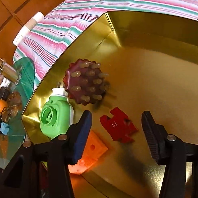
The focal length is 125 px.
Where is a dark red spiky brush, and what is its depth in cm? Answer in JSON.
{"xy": [85, 84], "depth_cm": 15.2}
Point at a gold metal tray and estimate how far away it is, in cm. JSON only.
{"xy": [177, 28], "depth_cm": 17.6}
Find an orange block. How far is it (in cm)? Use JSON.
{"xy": [93, 149], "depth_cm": 13.0}
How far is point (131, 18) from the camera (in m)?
0.218
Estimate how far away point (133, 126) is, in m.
0.138
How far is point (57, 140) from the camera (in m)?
0.069
